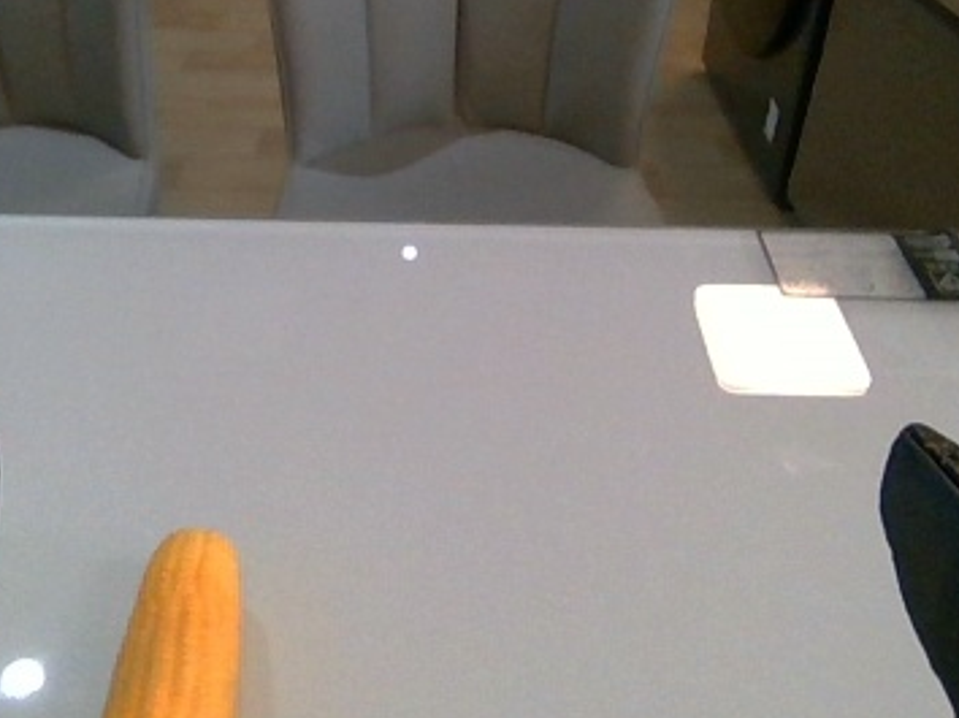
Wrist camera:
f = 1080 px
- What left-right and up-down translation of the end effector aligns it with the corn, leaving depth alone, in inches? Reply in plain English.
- 2.9 inches to the left and 10.8 inches down in the gripper frame.
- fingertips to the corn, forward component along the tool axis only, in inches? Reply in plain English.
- Approximately 6.6 inches.
